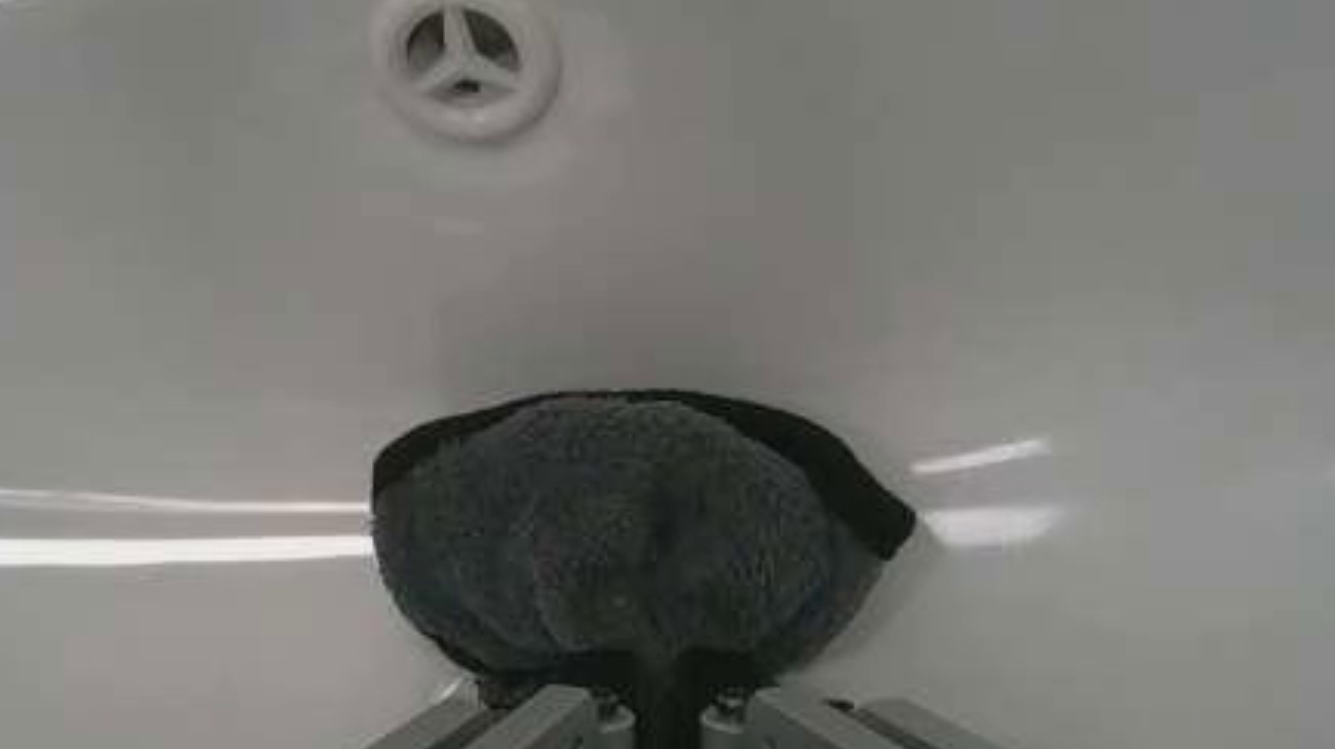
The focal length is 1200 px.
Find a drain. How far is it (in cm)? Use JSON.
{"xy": [467, 63], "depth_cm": 17.6}
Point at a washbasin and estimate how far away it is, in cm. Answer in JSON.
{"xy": [1055, 50], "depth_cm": 17.0}
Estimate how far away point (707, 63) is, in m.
0.18
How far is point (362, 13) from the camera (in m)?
0.18
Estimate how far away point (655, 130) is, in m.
0.18
